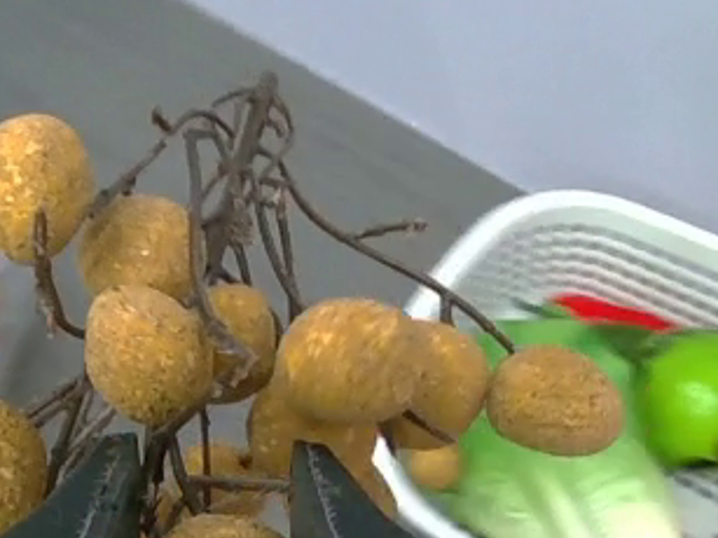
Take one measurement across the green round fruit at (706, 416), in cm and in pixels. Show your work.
Real size ≈ 7.3 cm
Edge pixels: (706, 330), (706, 464)
Size in pixels = 464 - 330 = 134 px
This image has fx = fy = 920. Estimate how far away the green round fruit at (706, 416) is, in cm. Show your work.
Distance from the camera = focal length * real size / size in pixels = 920 * 7.3 / 134 = 50.1 cm
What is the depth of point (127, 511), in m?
0.115
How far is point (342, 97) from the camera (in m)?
0.723
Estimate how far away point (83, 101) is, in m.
0.753
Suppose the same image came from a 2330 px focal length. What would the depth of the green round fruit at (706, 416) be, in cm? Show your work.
Distance from the camera = focal length * real size / size in pixels = 2330 * 7.3 / 134 = 126.9 cm
